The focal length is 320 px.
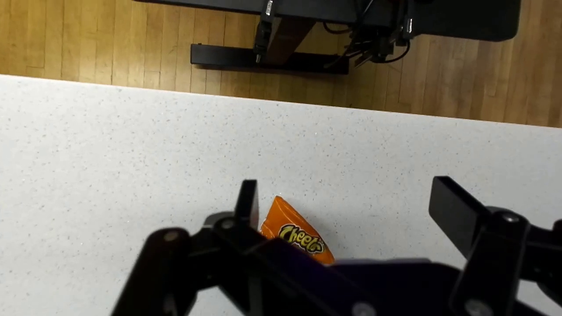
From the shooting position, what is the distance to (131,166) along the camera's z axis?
43.6 centimetres

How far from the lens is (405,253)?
0.506 metres

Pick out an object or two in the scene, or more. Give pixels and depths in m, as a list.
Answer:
- packet (298, 234): 0.430 m

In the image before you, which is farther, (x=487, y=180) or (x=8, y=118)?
(x=487, y=180)

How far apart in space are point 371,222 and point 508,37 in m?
0.368

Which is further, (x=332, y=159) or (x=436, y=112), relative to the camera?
(x=436, y=112)

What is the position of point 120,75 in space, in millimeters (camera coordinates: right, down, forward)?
(-634, -305, 1240)

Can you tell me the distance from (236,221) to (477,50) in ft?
5.482

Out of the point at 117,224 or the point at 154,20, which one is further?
the point at 154,20

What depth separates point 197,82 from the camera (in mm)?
1281

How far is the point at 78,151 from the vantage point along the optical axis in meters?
0.425

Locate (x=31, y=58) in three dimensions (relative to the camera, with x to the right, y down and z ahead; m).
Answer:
(-0.941, -0.357, 1.195)

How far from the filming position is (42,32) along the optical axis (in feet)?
3.912

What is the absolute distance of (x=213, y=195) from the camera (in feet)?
1.495

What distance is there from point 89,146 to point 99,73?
967mm

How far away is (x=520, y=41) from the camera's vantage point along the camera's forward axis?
1.469 meters

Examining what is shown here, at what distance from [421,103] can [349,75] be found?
0.354 m

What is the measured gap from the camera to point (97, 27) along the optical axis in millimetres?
1216
